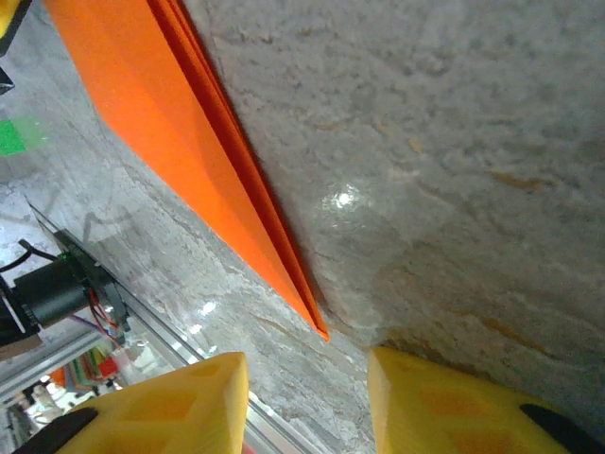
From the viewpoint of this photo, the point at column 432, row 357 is 7.9 cm away.
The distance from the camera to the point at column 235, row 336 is 16.5 cm.
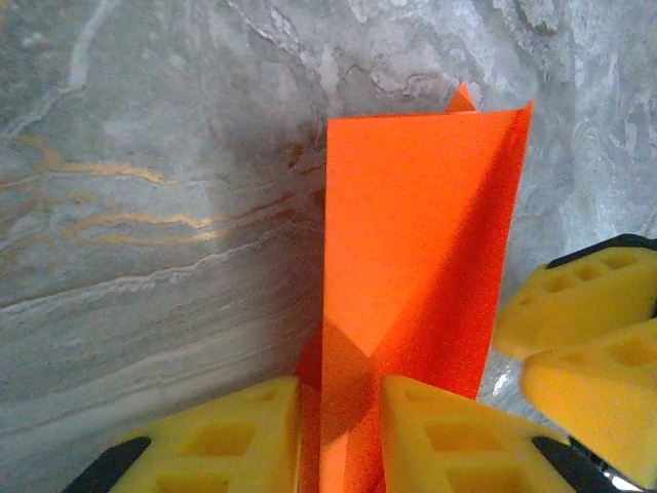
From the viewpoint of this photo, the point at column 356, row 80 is 9.5 cm away.
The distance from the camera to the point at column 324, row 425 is 9.4 cm.
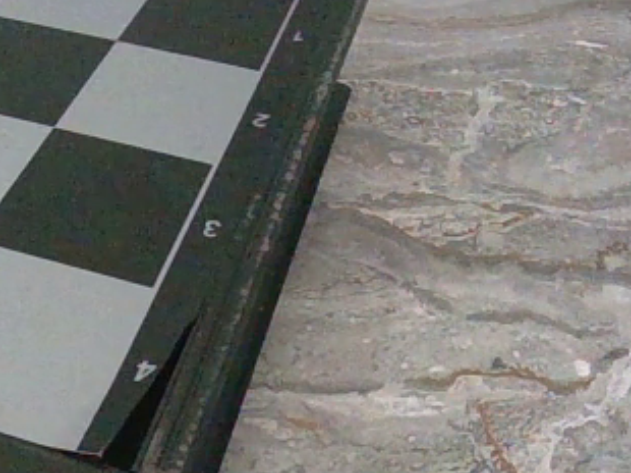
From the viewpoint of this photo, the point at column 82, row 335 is 14.3 cm away.
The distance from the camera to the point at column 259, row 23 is 22.8 cm.
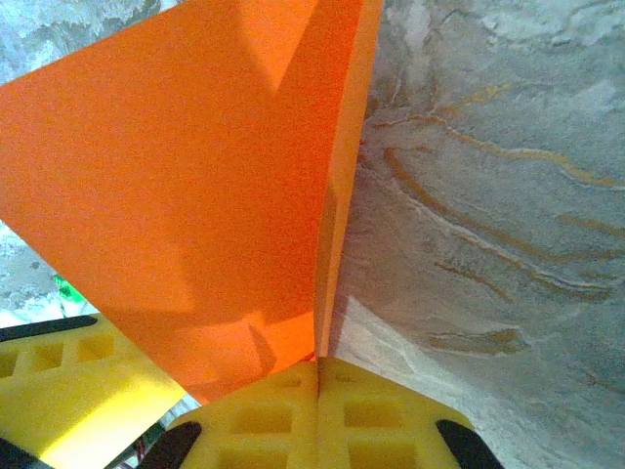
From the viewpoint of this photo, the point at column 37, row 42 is 27.2 cm away.
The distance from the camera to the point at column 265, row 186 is 9.0 cm.
